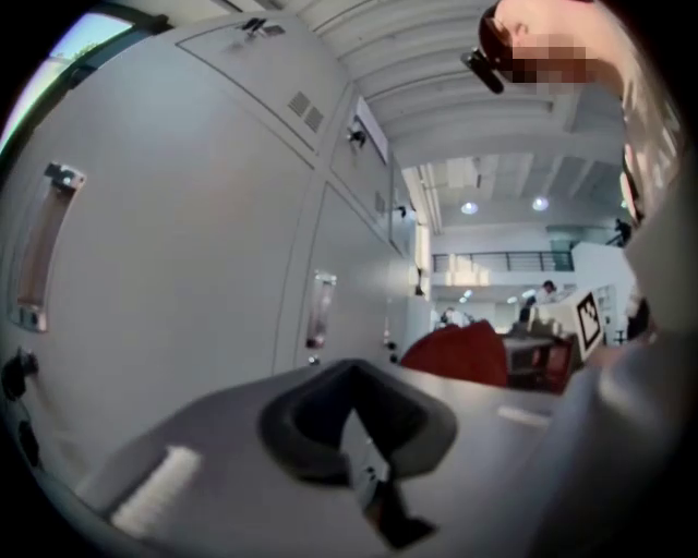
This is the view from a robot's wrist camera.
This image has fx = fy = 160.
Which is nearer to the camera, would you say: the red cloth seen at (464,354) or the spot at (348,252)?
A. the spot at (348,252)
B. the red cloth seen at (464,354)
B.
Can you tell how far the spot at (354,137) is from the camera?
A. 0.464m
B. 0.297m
B.
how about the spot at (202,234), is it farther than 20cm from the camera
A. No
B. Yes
A.
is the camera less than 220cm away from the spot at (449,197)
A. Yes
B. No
B.
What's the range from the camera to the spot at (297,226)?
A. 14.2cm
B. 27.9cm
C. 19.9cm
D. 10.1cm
C.
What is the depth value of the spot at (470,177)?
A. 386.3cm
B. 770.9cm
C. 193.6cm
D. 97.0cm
A.
